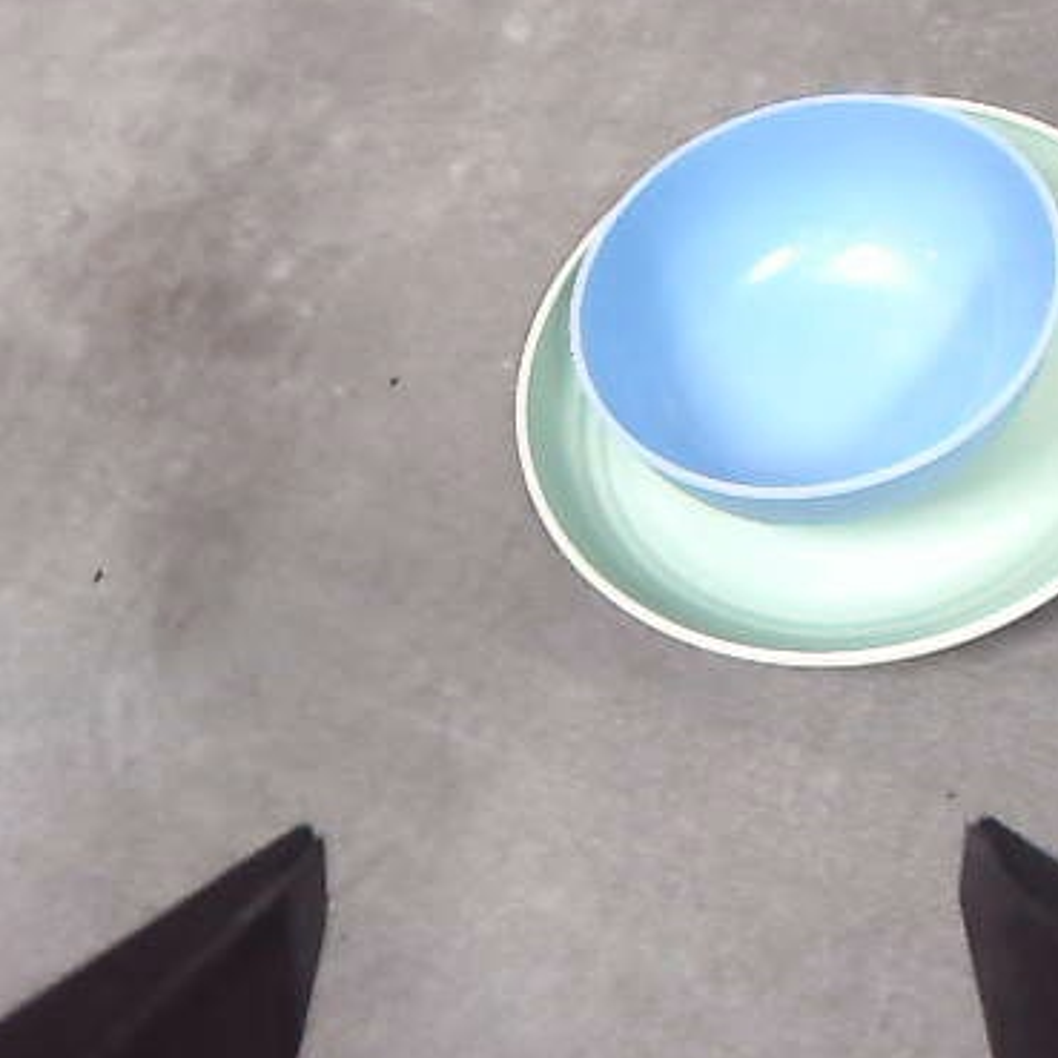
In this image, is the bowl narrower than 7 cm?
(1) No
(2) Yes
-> 1
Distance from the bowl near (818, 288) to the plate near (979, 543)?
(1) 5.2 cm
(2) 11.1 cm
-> 2
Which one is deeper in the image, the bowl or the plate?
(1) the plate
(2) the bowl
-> 2
